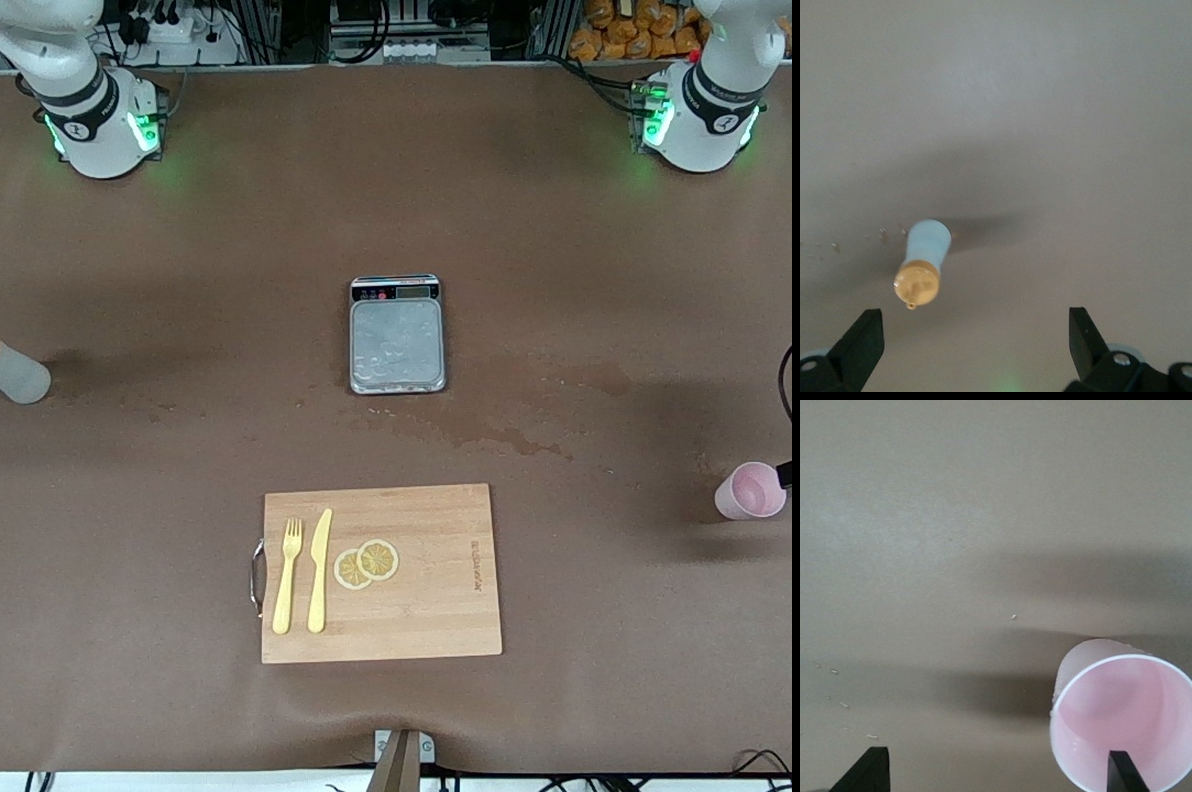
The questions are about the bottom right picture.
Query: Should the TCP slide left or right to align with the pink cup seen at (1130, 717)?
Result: right
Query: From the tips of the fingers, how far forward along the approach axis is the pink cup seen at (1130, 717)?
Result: roughly 0.087 m
